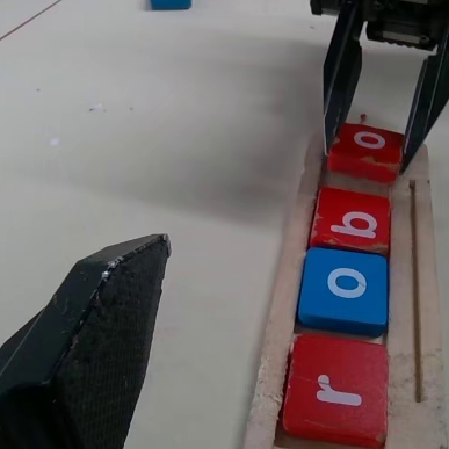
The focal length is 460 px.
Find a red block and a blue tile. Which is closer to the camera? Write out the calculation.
Red block: pixel (337, 379), depth ≈ 14.1 cm
Blue tile: pixel (345, 283), depth ≈ 16.7 cm
Comparison: 14.1 < 16.7
Closer: red block
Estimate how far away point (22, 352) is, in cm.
6.0
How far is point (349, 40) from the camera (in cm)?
20.9
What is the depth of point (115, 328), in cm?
7.3
